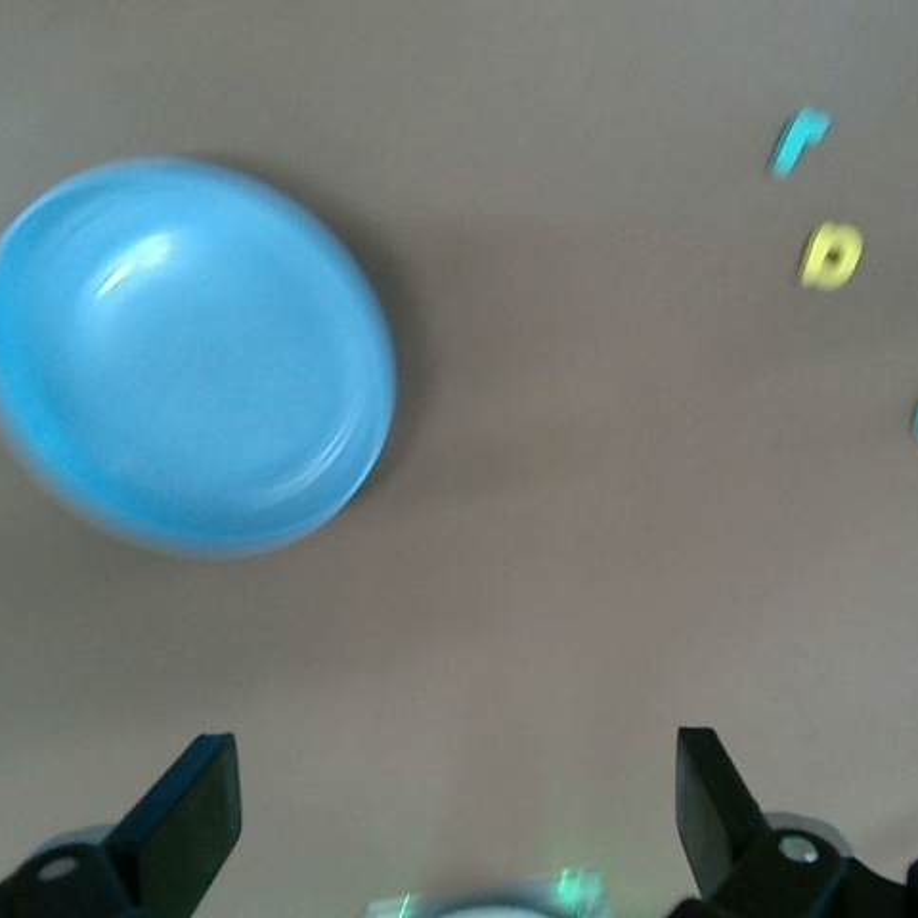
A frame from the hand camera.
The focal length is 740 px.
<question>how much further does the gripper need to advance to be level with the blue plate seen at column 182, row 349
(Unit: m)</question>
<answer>0.222</answer>
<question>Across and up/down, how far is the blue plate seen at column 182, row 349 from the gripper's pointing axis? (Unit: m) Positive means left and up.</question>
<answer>(0.157, 0.104)</answer>
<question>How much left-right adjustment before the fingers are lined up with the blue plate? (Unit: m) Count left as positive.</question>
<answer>0.157</answer>
